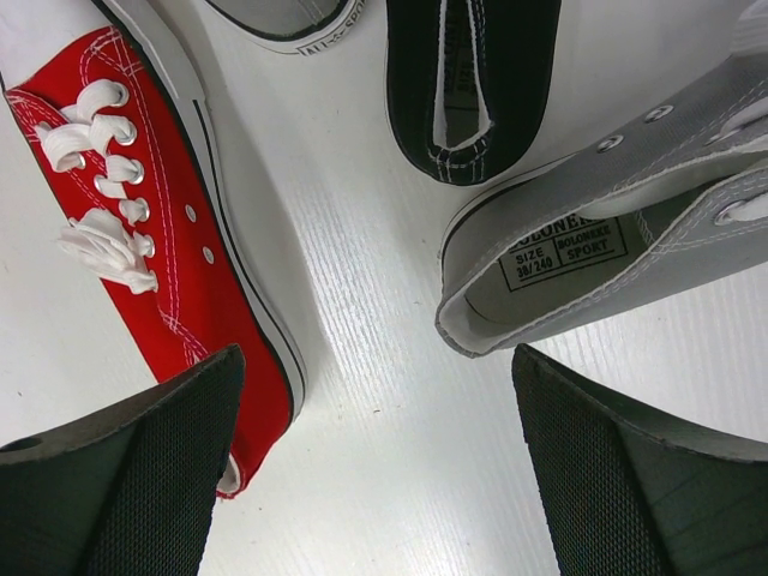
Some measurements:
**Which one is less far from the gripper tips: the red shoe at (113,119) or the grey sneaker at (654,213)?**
The grey sneaker

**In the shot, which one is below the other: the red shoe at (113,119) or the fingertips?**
The fingertips

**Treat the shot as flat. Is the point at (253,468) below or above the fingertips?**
Below

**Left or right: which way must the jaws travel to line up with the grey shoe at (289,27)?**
Left

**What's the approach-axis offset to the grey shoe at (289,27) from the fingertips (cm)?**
11.7 centimetres

